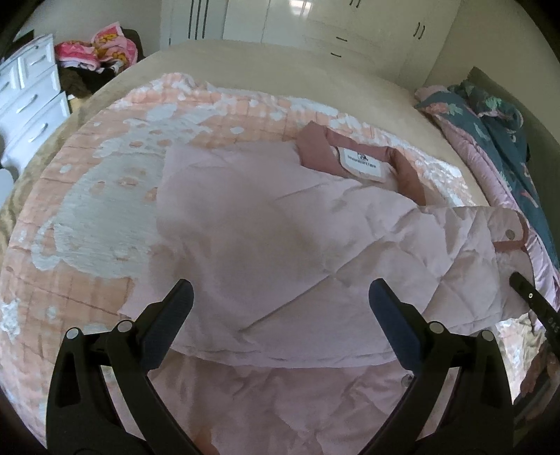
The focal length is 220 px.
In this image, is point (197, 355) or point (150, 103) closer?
point (197, 355)

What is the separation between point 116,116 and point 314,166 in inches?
15.51

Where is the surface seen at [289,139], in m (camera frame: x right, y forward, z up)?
(0.017, 0.352, 0.144)

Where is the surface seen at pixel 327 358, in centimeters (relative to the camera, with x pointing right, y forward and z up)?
(3.5, 13.4, -10.0)

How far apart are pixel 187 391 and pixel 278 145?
30.0 centimetres

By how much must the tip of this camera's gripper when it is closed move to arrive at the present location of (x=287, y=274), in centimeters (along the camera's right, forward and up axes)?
(0.6, 1.8, -0.1)

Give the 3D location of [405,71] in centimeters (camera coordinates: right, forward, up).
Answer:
(144.4, 171.0, 174.3)

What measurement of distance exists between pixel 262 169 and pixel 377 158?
0.252 meters

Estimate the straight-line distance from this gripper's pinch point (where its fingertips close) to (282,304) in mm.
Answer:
23

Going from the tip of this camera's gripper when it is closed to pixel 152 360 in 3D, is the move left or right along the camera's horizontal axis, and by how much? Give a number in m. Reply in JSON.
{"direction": "left", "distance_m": 0.046}

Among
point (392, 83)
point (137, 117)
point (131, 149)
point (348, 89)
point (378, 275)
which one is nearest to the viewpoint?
point (378, 275)

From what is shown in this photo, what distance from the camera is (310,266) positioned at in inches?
6.06

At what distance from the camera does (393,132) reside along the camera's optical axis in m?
0.525

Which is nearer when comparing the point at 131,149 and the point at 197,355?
the point at 197,355

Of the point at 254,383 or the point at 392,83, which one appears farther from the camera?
the point at 392,83

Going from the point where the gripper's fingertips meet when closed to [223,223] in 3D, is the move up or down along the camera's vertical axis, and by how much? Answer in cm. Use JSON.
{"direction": "up", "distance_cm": 3.4}

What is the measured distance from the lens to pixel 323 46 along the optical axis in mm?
1637

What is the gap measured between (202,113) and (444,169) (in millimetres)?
649

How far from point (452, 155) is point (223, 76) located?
2.855ft

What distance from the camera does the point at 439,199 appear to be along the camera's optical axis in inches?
12.86

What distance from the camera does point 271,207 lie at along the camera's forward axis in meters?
0.171

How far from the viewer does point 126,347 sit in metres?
0.049

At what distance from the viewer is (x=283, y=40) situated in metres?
1.601

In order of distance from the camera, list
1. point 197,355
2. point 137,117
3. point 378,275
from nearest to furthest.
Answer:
point 197,355
point 378,275
point 137,117

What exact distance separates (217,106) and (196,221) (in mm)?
313

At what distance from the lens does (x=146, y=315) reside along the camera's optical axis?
6.9cm

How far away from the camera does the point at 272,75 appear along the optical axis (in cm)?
56.7
